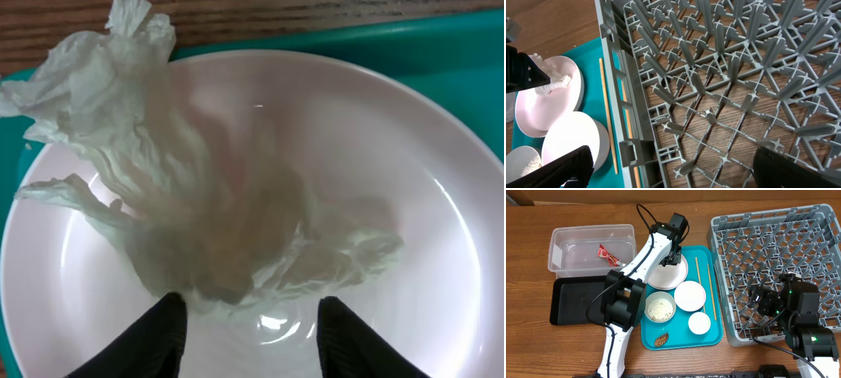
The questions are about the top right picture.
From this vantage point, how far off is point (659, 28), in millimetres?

About 323 mm from the camera.

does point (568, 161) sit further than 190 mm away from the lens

Nope

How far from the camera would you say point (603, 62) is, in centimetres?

About 38 cm.

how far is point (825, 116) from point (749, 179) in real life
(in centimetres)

It's about 14 cm.

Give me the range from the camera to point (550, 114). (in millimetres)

Close to 378 mm.

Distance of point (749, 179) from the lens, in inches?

9 in or so.

